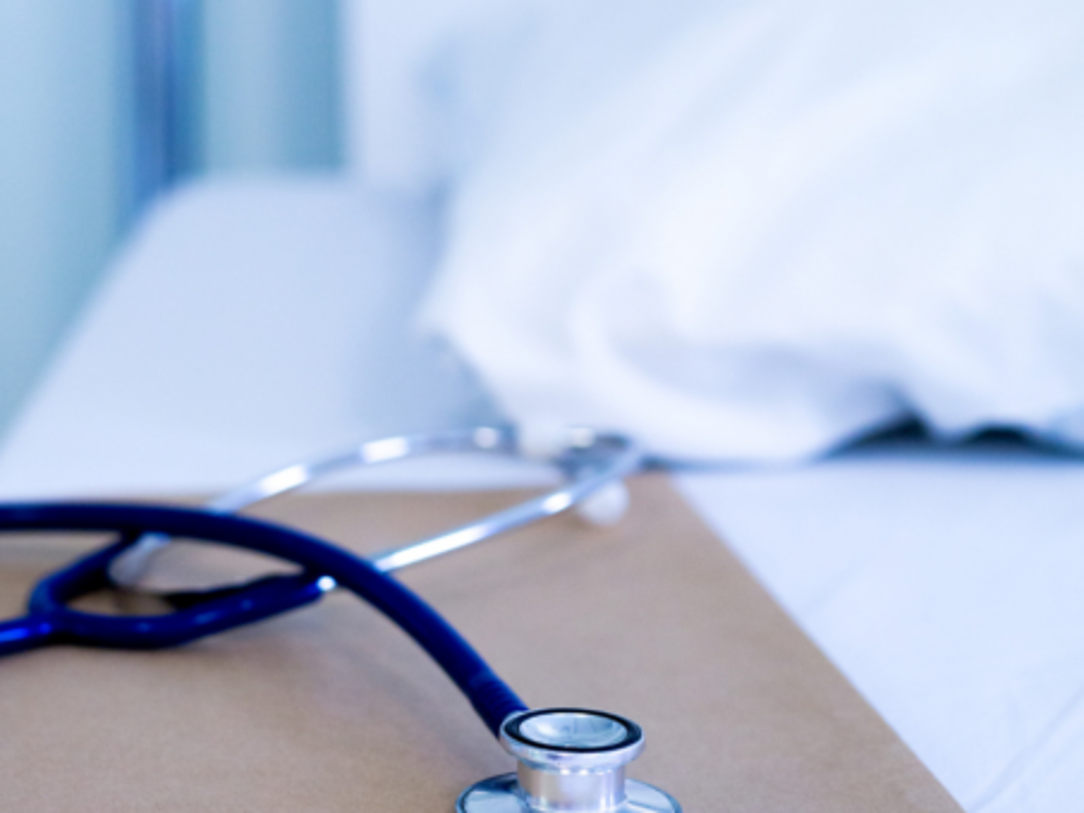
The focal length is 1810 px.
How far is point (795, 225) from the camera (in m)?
0.599
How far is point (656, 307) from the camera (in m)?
0.589
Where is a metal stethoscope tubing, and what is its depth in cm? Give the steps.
Location: (546, 445)
Endpoints: (116, 560), (642, 460)
Size in pixels = √((642 - 116)² + (560 - 460)²) = 535 px
Physical size ≈ 16.0 cm
Distance from the camera = focal length × physical size / size in pixels = 1810 × 16.0 / 535 = 54.1 cm
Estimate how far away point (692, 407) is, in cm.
60.3
